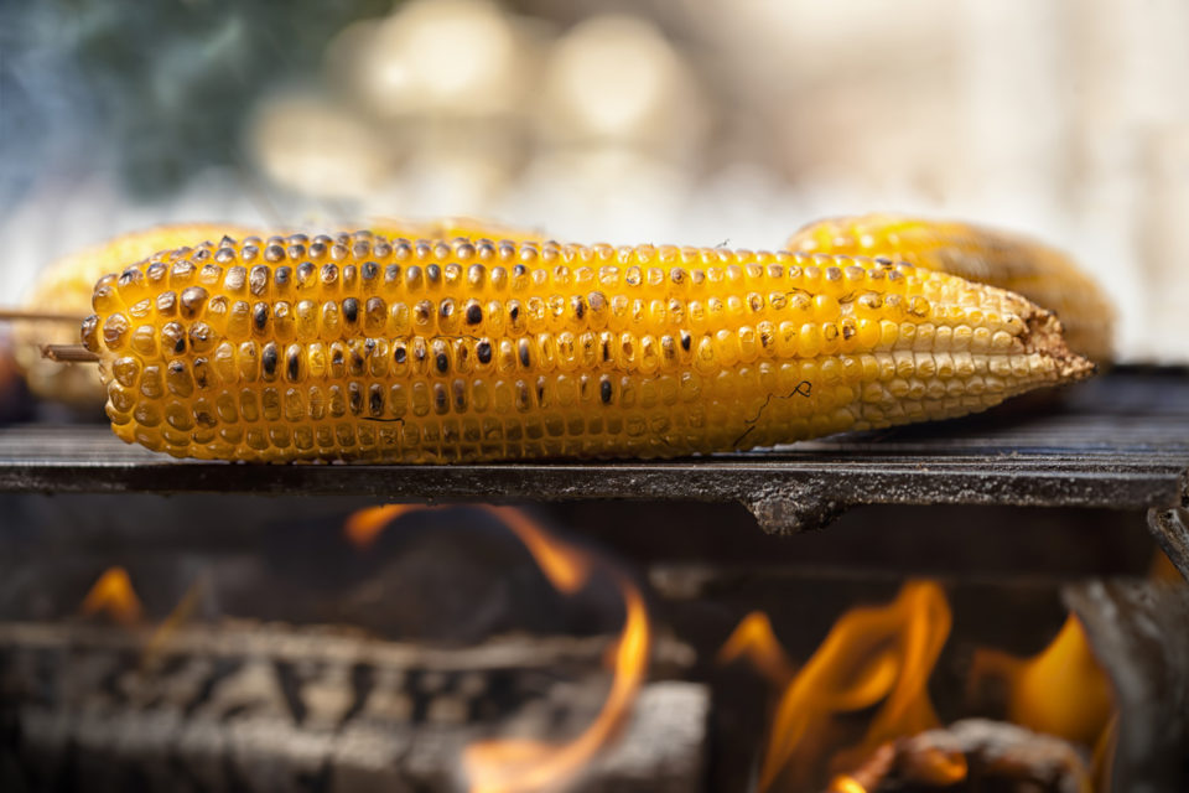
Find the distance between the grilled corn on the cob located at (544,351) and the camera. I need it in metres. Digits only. 0.196
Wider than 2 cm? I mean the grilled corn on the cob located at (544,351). Yes.
